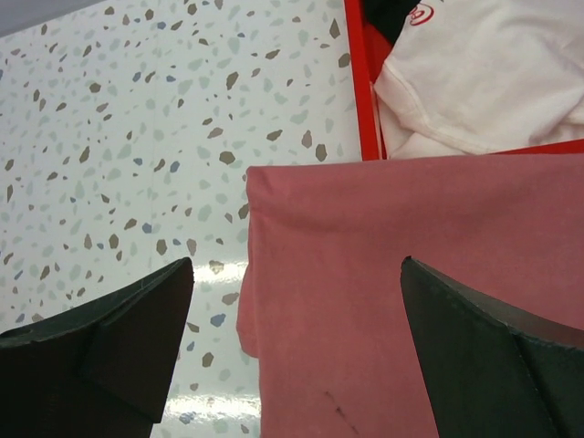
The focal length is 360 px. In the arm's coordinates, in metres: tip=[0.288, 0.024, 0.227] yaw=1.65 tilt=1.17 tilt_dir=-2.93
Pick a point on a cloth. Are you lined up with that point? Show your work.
Cloth: at (495, 221)
Spot straight below the gripper: (351, 295)
Offset right in the picture: about 0.107 m
Offset up in the picture: about 0.048 m
Picture right, in the arm's axes = (cos(yaw), sin(yaw)) = (cos(1.65), sin(1.65)) = (-0.079, 0.997)
Picture up, in the arm's axes = (-sin(yaw), cos(yaw)) = (-0.997, -0.079)
Move = offset right * picture right + offset up * picture up = 0.107 * (-0.079, 0.997) + 0.048 * (-0.997, -0.079) = (-0.056, 0.103) m
Goal = tip + move = (0.288, 0.024) + (-0.056, 0.103) = (0.232, 0.127) m
Distance to move = sqrt((-0.056)^2 + 0.103^2) = 0.117 m
Lined up (within 0.02 m)? 0.117 >= 0.02, so no
